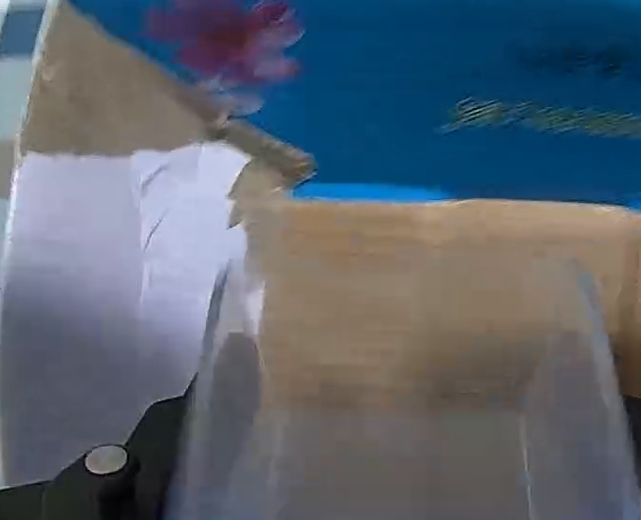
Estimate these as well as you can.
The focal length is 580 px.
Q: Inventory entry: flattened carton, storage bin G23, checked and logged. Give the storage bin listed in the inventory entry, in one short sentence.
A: The storage bin listed is G23.
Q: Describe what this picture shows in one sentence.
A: A blurry close-up shows translucent gripper fingers over brown cardboard-like material, with a torn white paper patch on the left and a blue surface bearing a pink flower-like print at the top.
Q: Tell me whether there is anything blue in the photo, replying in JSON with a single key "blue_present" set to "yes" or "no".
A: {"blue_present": "yes"}
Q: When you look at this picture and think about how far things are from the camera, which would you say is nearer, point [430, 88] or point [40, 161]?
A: Point [40, 161]
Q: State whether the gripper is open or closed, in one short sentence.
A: The gripper looks open, with its fingers apart.
